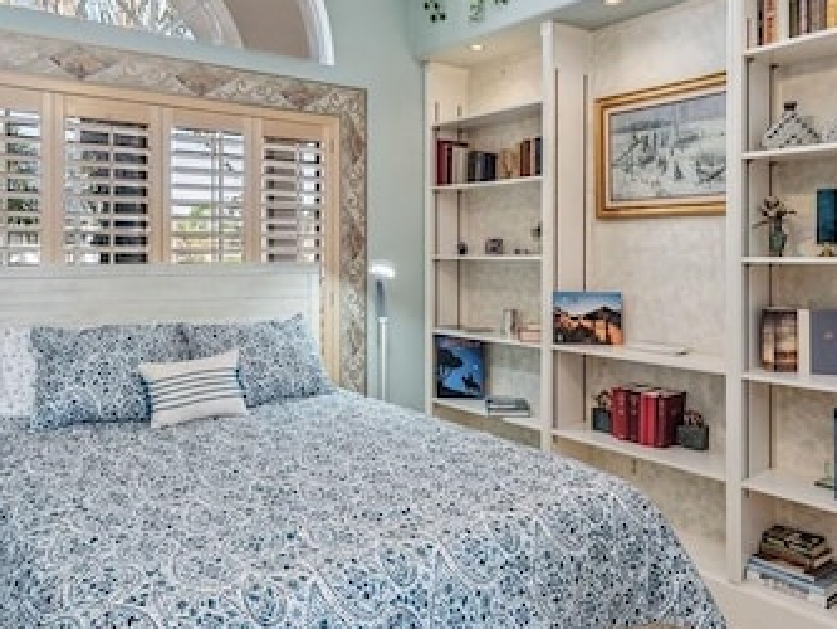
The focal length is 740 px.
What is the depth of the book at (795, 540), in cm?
287.5
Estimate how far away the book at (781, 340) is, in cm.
282.8
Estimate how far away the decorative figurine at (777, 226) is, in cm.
287.7
